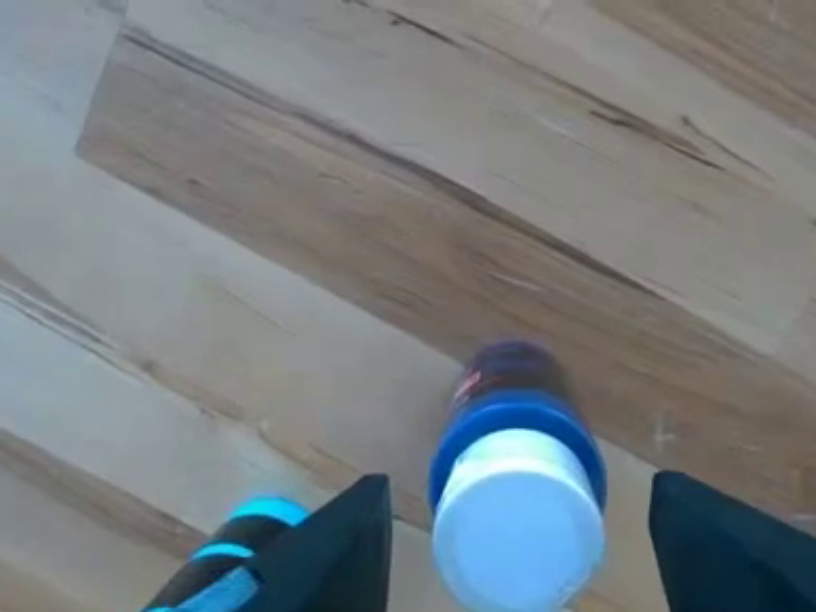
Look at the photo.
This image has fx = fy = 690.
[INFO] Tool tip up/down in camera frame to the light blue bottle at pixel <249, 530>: down
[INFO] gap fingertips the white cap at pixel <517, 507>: 7 mm
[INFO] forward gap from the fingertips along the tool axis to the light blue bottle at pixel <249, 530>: 67 mm
